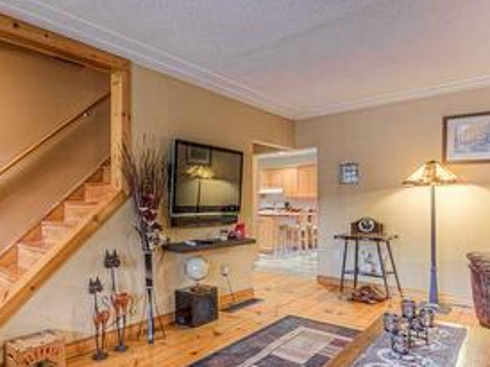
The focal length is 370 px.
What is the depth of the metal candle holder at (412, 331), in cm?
183.8
